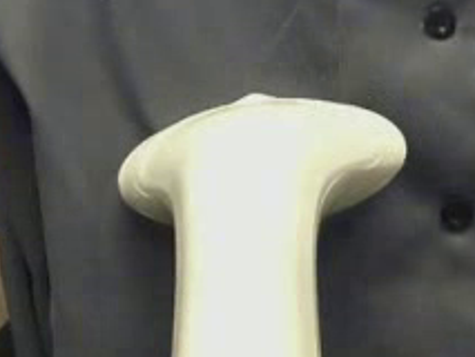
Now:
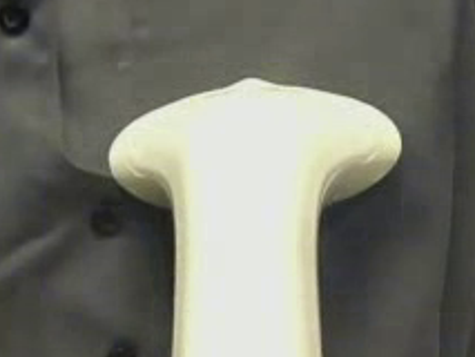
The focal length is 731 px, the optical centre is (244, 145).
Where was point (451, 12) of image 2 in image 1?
out of view
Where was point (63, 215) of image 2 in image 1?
out of view
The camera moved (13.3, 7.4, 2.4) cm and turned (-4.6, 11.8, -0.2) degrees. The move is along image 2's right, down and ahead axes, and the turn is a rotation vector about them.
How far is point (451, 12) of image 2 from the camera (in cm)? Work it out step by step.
Same point in image 1: out of view, so can't triangulate
Depth ≈ 32.0 cm
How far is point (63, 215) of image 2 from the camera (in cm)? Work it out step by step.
Same point in image 1: out of view, so can't triangulate
Depth ≈ 32.2 cm
